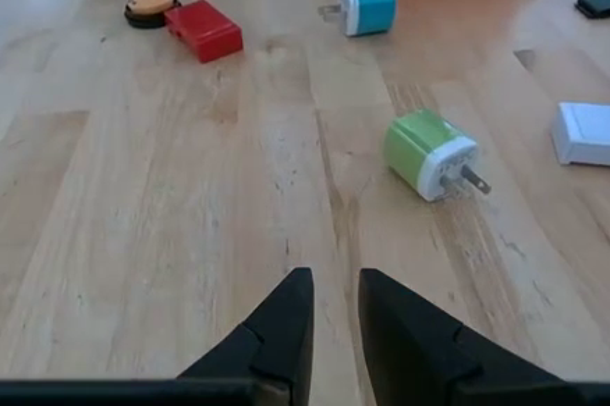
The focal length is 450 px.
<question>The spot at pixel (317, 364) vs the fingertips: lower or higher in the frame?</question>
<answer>lower</answer>
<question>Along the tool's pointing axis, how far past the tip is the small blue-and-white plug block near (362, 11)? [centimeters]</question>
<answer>24.1</answer>
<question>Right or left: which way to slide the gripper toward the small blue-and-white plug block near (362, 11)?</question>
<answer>right</answer>
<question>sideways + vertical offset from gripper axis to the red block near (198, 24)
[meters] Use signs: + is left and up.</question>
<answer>(+0.076, +0.067)</answer>
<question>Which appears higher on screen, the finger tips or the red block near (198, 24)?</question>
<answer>the red block near (198, 24)</answer>
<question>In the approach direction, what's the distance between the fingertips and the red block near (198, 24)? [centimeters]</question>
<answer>24.6</answer>
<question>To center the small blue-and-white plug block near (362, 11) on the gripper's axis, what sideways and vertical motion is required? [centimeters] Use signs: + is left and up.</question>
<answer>(-3.9, +7.5)</answer>
